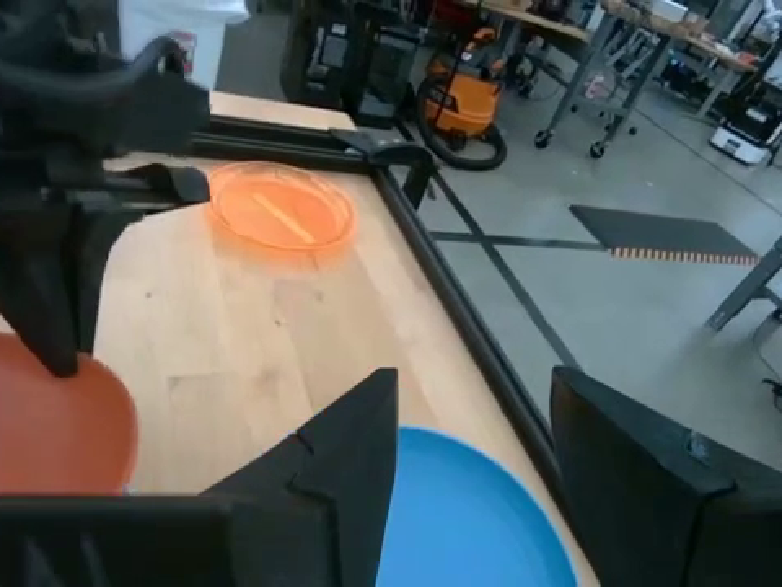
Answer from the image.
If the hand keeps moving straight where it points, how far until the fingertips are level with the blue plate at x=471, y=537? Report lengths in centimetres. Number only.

16.5

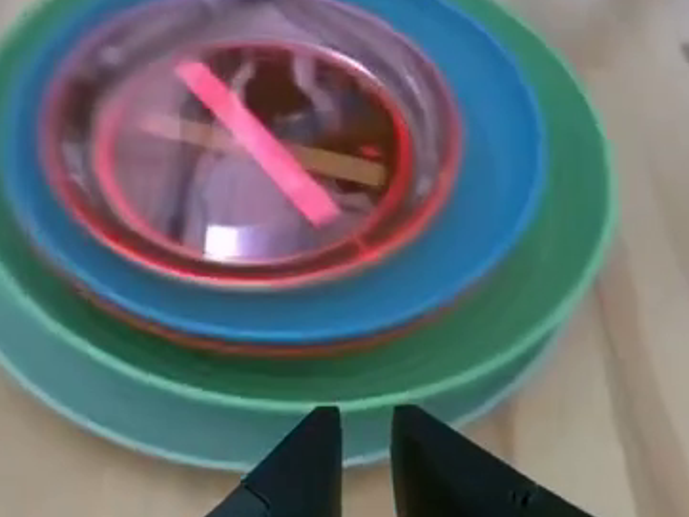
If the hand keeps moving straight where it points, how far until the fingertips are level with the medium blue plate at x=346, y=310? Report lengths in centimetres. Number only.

9.2

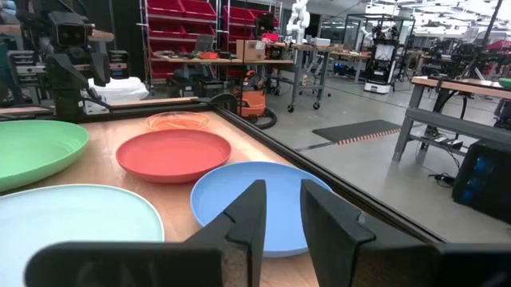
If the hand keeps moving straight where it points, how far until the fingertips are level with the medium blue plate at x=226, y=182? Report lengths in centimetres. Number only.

24.9

